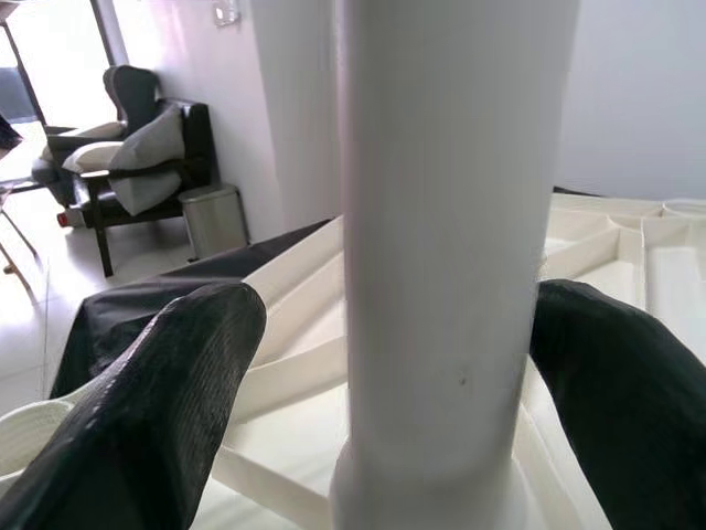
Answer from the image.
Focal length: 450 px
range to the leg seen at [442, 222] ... 5.9cm.
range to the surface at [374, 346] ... 7.1cm.
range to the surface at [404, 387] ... 7.1cm.
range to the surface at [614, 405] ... 7.1cm.
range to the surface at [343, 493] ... 8.5cm.
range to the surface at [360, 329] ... 7.2cm.
